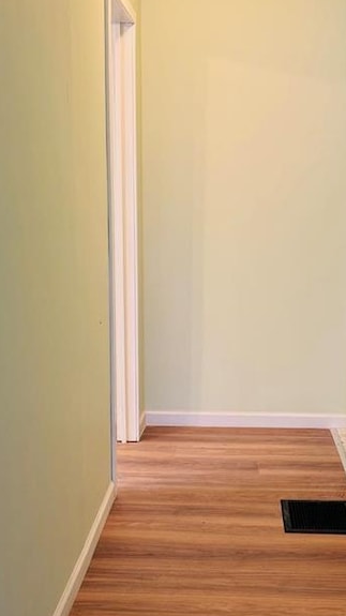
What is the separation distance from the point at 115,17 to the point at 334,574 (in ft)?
8.42

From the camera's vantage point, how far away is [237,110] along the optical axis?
4.17 m

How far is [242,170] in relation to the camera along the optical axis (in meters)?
4.20

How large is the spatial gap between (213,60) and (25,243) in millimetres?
2500

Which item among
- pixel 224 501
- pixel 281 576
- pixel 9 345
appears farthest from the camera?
pixel 224 501

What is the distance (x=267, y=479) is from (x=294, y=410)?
31.9 inches

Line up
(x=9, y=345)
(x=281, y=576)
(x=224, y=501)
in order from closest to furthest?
(x=9, y=345) < (x=281, y=576) < (x=224, y=501)

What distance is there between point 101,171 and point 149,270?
1334 millimetres

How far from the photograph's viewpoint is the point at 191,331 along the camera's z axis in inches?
170

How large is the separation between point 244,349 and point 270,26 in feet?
5.42

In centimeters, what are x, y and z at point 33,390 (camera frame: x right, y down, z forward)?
(-36, 22, 205)

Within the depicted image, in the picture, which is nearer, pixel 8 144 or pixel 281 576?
pixel 8 144

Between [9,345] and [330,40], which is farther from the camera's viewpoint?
[330,40]

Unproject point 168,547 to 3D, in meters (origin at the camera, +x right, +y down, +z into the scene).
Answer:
(-0.02, 0.91, 2.91)

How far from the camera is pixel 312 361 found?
4295 mm

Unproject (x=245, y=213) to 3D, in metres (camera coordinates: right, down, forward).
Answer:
(0.39, -0.49, 4.22)

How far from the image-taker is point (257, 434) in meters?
4.27

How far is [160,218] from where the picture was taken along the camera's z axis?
4.27 meters

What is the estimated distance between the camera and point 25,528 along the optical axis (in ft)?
6.47

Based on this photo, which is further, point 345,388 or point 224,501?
point 345,388

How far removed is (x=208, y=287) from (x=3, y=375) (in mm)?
2574

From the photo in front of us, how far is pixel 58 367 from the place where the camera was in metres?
2.33

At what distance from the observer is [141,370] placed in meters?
4.29
